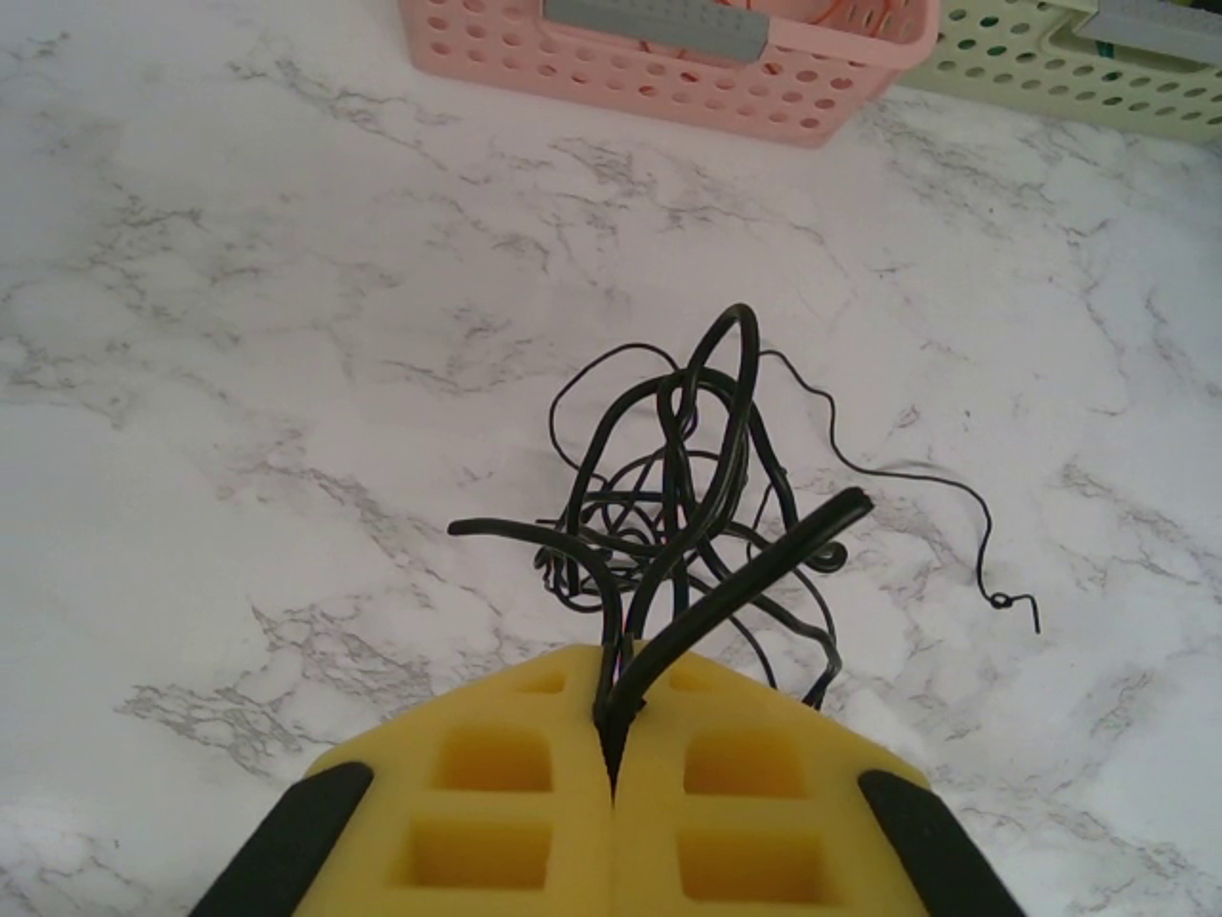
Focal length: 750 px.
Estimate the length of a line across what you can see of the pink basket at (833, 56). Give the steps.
Physical span ≈ 19.3 cm
Edge pixels: (436, 73), (900, 73)
Span in pixels = 900 - 436 = 464 px
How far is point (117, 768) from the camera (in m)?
0.269
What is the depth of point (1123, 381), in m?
0.362
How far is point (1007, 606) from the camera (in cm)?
33.4
